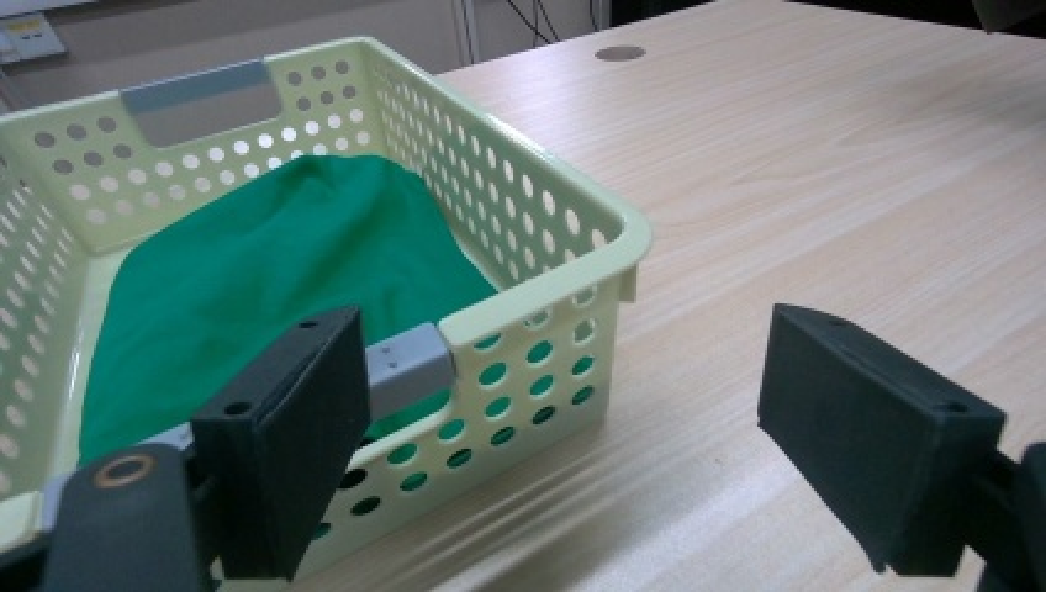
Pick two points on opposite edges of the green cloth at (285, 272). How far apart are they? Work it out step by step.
Actual size ≈ 16.4 cm
Edge pixels: (96, 349), (439, 210)
Size in pixels = √((439 - 96)² + (349 - 210)²) = 370 px
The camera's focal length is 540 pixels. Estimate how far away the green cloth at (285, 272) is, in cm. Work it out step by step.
Distance = focal length · actual size / size in pixels = 540 · 16.4 / 370 = 23.9 cm
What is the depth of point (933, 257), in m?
0.248
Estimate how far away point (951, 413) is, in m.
0.062
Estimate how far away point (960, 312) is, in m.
0.221
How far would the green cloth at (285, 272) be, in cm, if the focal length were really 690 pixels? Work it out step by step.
Distance = focal length · actual size / size in pixels = 690 · 16.4 / 370 = 30.6 cm
